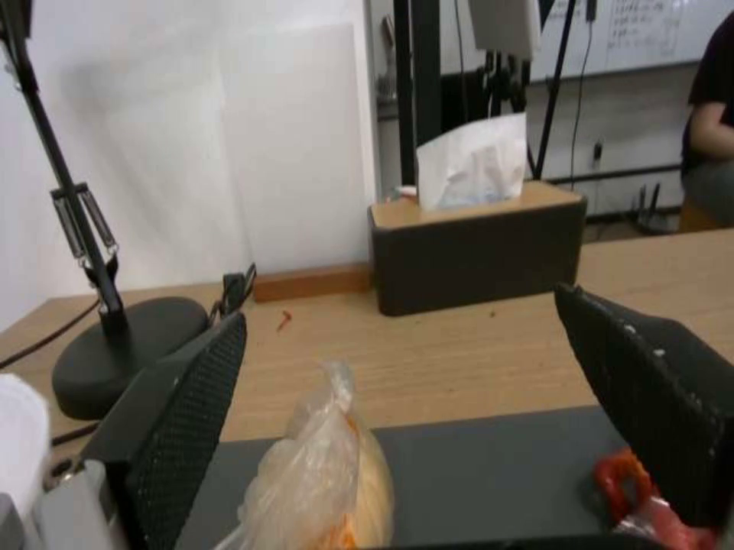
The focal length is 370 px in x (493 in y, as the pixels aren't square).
Q: What is the true length of the tissue box, not its size in pixels (centimetres)? A rough figure will do. Leave out the unit.
A: 24
Q: How far does the tissue box lie from the point of view of this shot (centimetres)? A rough figure will do. Leave out the unit.
A: 41
